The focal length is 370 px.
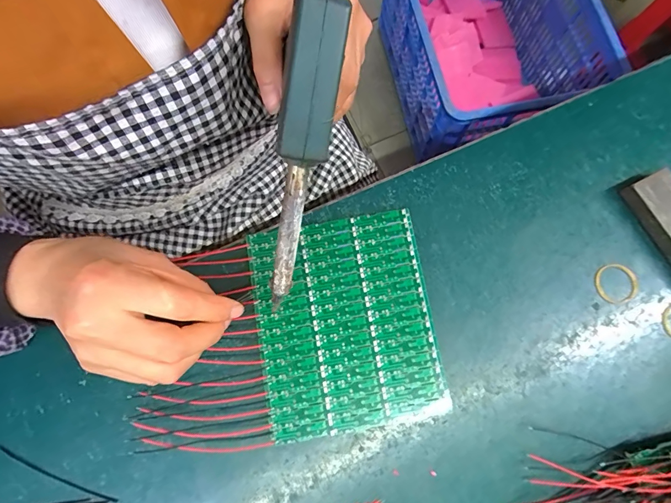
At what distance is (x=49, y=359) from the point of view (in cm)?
27.2

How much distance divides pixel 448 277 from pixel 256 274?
0.148 meters

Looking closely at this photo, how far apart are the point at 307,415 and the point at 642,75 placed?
15.75 inches

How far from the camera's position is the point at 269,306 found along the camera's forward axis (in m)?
0.272

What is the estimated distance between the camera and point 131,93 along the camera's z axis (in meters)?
0.207

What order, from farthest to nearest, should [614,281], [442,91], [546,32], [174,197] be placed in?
[546,32], [442,91], [174,197], [614,281]

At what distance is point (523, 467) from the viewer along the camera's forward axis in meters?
0.257

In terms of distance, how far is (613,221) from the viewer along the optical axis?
0.299m

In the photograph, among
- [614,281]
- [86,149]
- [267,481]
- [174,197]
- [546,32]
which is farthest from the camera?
[546,32]

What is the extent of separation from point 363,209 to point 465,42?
92.2cm

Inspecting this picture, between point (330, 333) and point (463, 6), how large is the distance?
1.130 m

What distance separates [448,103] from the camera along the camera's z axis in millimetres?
763

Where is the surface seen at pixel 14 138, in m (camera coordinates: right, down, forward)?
(-0.164, -0.058, 0.190)

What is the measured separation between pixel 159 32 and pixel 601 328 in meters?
0.359

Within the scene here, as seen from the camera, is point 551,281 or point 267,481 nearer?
point 267,481

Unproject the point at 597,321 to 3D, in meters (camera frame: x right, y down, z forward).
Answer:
(0.200, 0.053, 0.283)

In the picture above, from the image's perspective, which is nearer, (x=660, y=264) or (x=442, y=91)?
(x=660, y=264)

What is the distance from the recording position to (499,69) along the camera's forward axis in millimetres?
1053

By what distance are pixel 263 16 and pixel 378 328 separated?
0.219m

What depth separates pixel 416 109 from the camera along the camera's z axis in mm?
956

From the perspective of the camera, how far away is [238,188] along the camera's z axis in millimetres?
372

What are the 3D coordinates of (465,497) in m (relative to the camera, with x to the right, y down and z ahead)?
(0.090, 0.171, 0.258)
